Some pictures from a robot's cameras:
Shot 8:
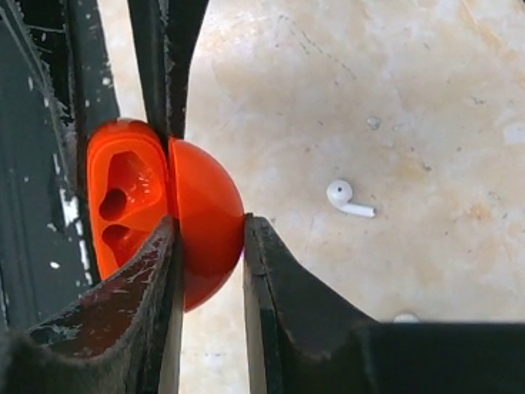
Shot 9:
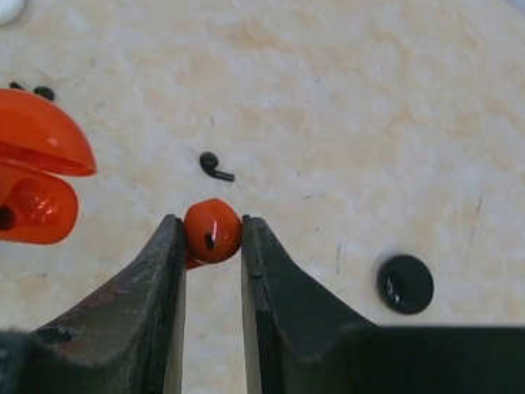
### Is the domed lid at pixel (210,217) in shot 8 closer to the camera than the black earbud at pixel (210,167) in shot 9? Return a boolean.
true

